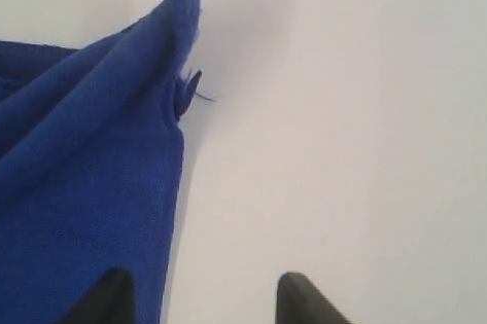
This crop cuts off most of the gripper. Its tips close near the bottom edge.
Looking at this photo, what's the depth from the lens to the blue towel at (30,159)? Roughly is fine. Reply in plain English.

Close to 24 centimetres.

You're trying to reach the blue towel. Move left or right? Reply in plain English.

For the blue towel, it's left.

